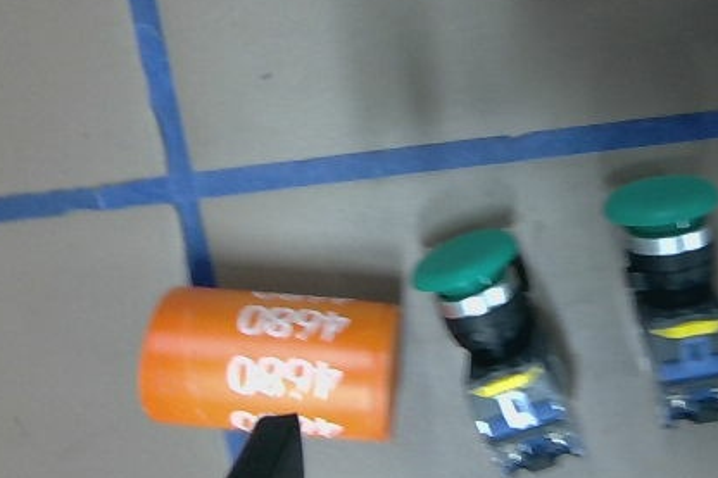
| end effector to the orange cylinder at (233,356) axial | 9.4cm |
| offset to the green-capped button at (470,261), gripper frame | left: 1.6cm, up: 0.7cm, forward: 10.4cm |
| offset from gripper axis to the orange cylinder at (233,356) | left: 9.1cm, down: 2.2cm |
